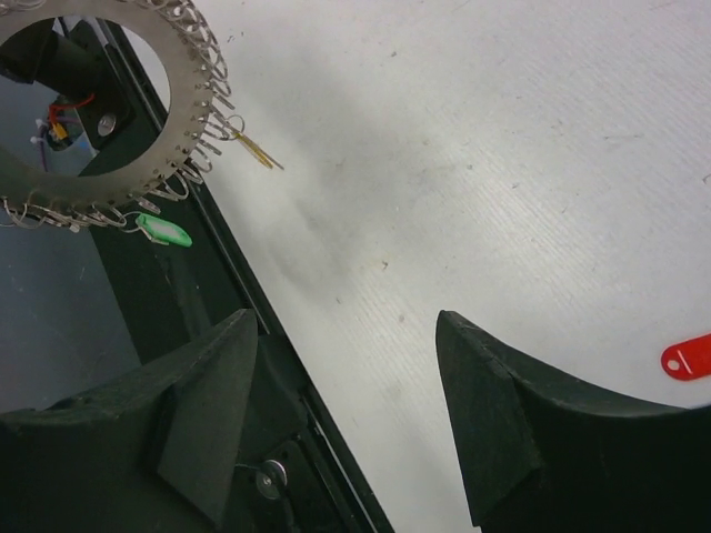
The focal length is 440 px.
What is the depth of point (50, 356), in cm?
49.9
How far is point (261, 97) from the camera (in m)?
0.440
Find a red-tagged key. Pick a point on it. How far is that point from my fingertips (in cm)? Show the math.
Where the fingertips would meet: at (344, 320), depth ~ 14.9 cm
Red-tagged key: at (684, 360), depth ~ 26.4 cm
Ahead = object depth - fingertip depth = 26.4 - 14.9 = 11.5 cm
Right of the fingertips ~ 20.5 cm
Down from the fingertips ~ 4.0 cm
Straight-line distance = sqrt(ahead**2 + right**2 + down**2) = sqrt(11.5**2 + 20.5**2 + 4.0**2) = 23.8 cm
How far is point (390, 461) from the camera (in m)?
0.326
